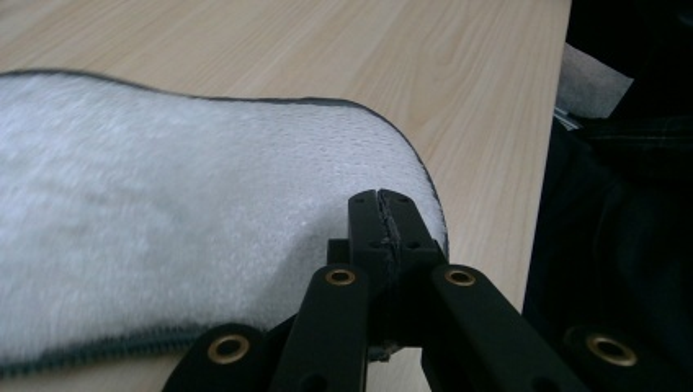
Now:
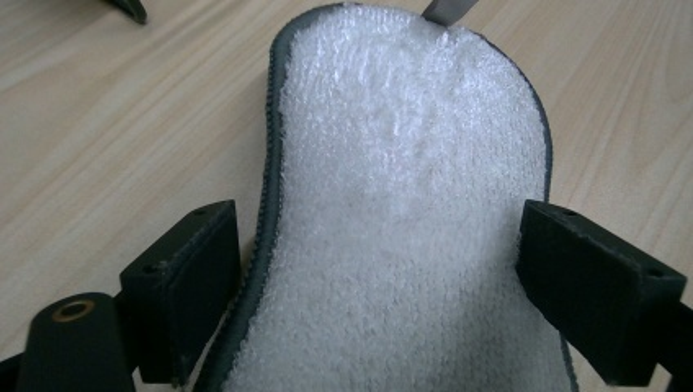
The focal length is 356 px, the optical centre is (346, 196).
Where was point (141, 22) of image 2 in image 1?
out of view
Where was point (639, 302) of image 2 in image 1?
on the gripper
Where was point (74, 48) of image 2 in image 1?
out of view
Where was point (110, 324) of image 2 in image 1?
on the gripper
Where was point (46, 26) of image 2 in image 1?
out of view
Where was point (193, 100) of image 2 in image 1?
out of view
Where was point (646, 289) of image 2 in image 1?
on the gripper
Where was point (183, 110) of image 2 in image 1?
out of view
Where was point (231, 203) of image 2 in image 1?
on the gripper
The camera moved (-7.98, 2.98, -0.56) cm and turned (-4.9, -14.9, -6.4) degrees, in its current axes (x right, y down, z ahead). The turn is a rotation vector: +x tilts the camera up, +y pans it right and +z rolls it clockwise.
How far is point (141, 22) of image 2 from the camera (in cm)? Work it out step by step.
Same point in image 1: out of view, so can't triangulate
Depth ≈ 13.5 cm
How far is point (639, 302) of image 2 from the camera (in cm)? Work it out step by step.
Same point in image 1: it moves with the camera, so can't triangulate
Depth ≈ 5.9 cm
